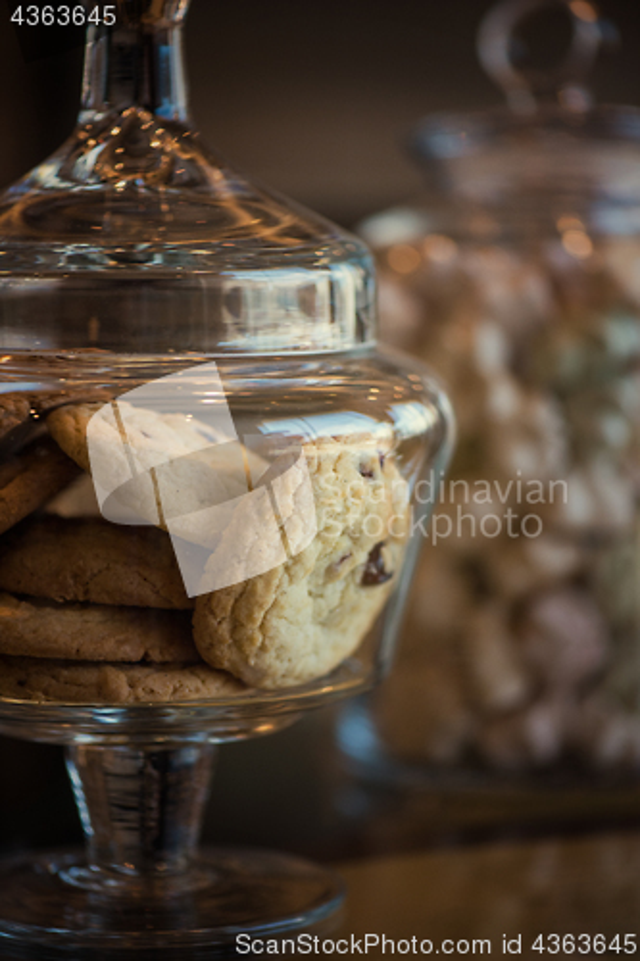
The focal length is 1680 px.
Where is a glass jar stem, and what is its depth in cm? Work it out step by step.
Pixel: (141, 806)
Edges: (127, 875), (154, 744)
Size in the image = sqrt((154 - 127)^2 + (875 - 744)^2) = 134 px
Physical size: about 4.1 cm
Distance from the camera = focal length * physical size / size in the image = 1680 * 4.1 / 134 = 51.4 cm
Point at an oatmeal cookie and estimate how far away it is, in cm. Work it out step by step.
Pixel: (318, 575)
Edges: (245, 681), (389, 437)
Size in the image = sqrt((389 - 245)^2 + (681 - 437)^2) = 283 px
Physical size: about 8.0 cm
Distance from the camera = focal length * physical size / size in the image = 1680 * 8.0 / 283 = 47.5 cm
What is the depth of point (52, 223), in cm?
47.9
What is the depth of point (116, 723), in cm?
46.8
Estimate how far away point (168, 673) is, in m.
0.461
